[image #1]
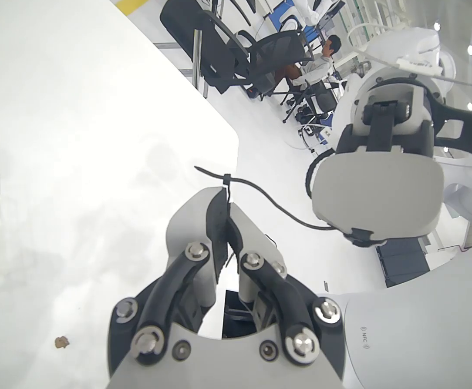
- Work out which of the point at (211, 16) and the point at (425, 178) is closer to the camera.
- The point at (425, 178)
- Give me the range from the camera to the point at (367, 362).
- 0.351 m
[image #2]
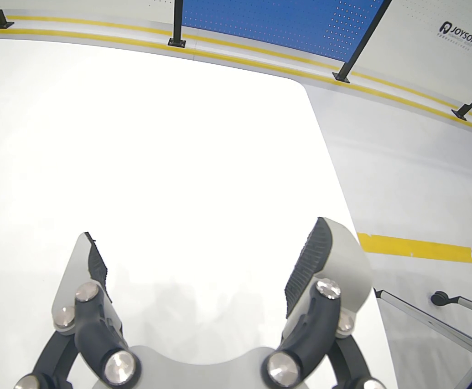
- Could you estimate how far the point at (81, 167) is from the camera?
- 0.228 m
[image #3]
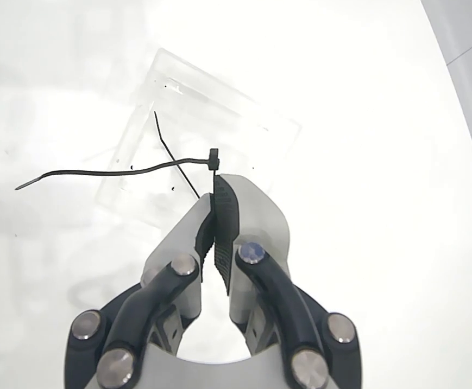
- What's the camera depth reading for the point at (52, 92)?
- 0.165 m
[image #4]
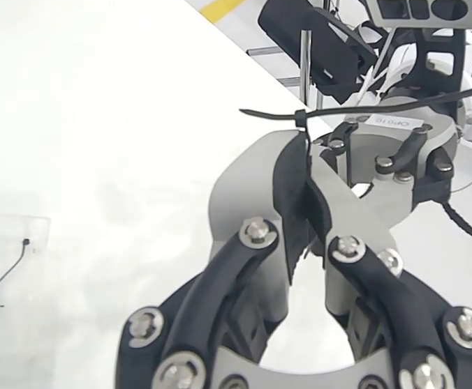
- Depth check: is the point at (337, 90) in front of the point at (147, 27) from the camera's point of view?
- No
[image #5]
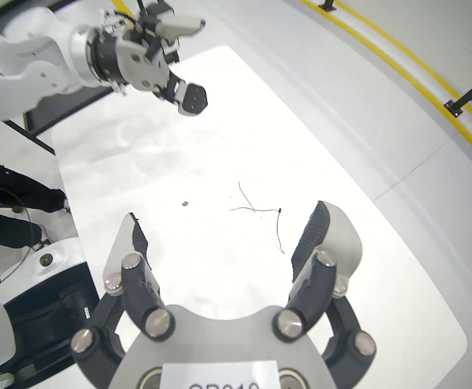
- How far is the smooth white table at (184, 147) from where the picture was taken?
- 0.445 m
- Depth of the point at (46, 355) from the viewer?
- 0.496 m
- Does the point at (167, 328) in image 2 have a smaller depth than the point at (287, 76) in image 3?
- Yes
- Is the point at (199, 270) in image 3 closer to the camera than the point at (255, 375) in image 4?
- No
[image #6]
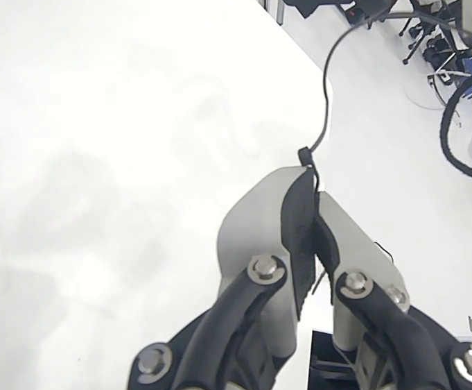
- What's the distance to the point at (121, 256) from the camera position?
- 0.295 m
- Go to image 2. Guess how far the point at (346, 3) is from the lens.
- 1.622 m
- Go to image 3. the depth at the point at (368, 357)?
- 0.264 m
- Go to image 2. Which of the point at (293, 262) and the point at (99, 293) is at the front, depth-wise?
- The point at (99, 293)
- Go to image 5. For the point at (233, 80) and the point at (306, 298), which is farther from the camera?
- The point at (233, 80)
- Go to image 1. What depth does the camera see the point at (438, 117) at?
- 0.170 m
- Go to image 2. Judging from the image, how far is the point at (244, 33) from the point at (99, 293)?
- 2.093 m
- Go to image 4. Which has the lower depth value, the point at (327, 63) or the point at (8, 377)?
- The point at (8, 377)
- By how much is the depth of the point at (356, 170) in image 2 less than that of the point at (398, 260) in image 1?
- 3.006 m
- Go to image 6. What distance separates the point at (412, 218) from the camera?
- 2.239 m
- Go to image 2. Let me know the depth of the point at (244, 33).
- 1.739 m
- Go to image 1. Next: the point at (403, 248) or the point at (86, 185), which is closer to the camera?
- The point at (86, 185)
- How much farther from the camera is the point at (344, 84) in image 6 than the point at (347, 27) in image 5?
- 0.977 m
